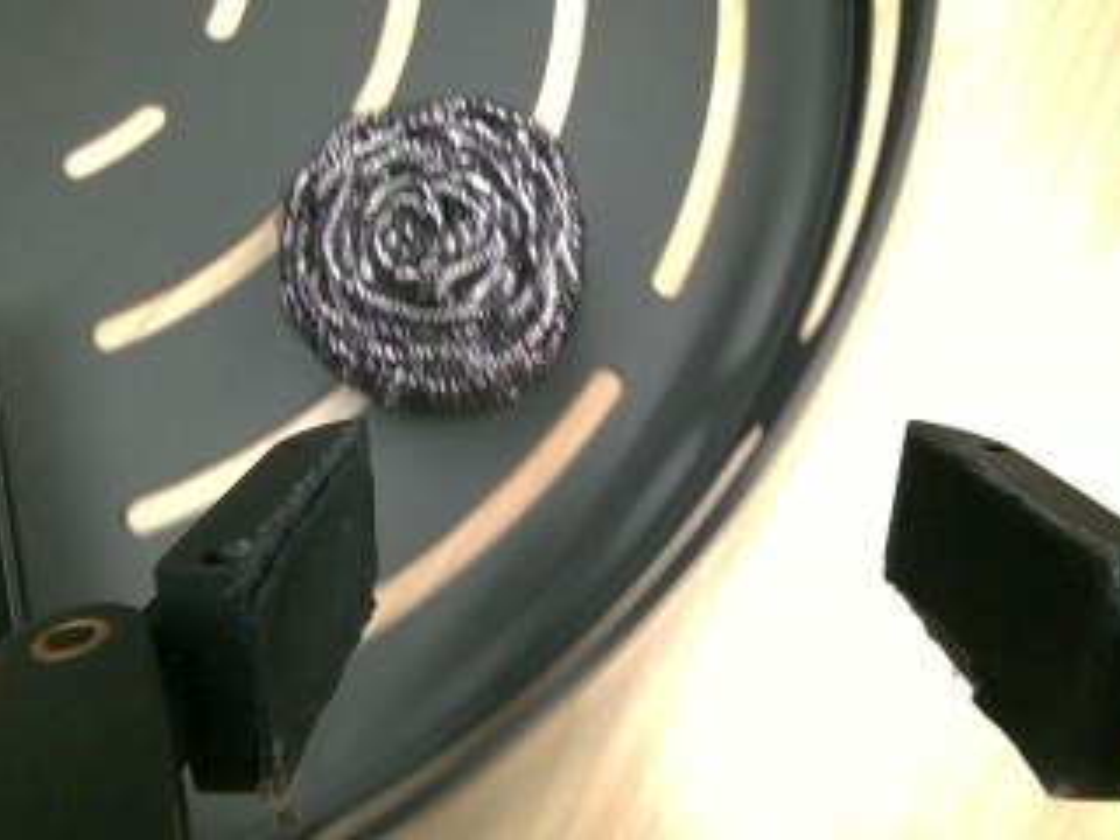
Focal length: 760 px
check: width of the round steel-wool scourer < 2.2 centimetres?
A) Yes
B) No
B
Pick the nearer of the round steel-wool scourer and the dark slotted tray.
A) the dark slotted tray
B) the round steel-wool scourer
B
